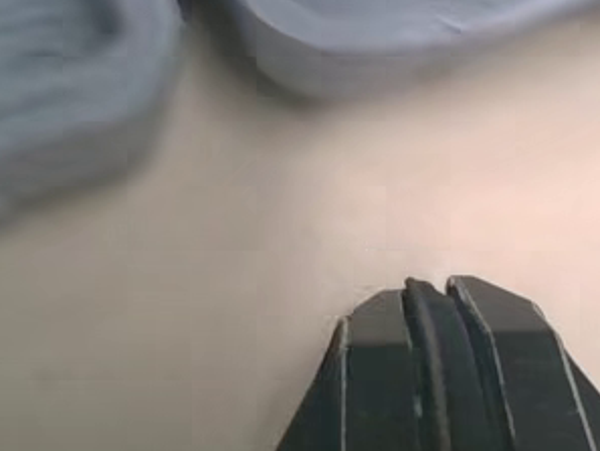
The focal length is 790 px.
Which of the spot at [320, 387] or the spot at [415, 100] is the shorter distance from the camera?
the spot at [320, 387]

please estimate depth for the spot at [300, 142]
around 0.114 metres

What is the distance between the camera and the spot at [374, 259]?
around 0.108 metres

